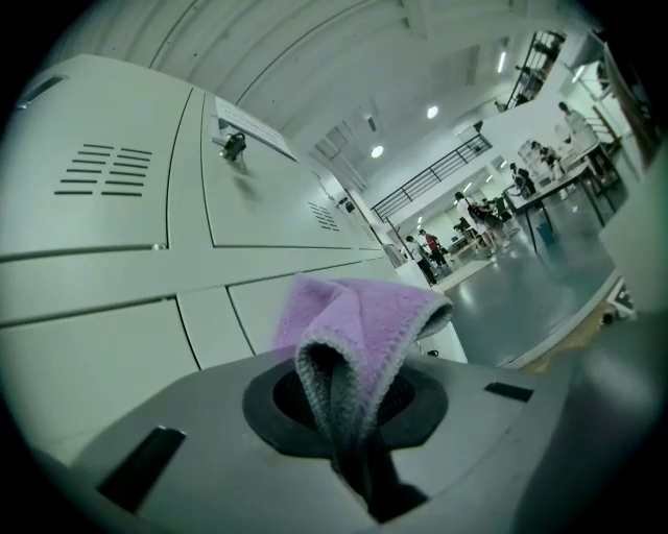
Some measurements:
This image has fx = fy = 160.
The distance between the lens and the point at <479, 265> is 2685 millimeters.
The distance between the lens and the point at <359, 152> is 4706 millimeters.
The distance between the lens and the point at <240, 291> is 92 millimeters.
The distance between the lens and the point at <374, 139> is 4357 millimeters.
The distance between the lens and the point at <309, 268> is 165 millimeters.
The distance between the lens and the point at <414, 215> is 5774 millimeters.
